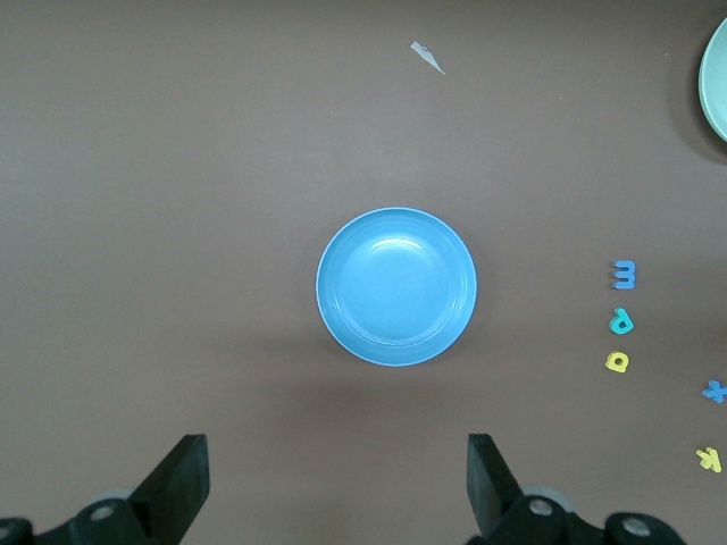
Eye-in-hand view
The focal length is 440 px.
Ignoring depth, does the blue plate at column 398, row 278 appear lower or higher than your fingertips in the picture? higher
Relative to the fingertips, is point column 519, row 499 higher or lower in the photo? lower
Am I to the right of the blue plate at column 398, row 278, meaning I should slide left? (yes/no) no
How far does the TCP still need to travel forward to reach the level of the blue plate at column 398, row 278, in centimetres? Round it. 40 centimetres
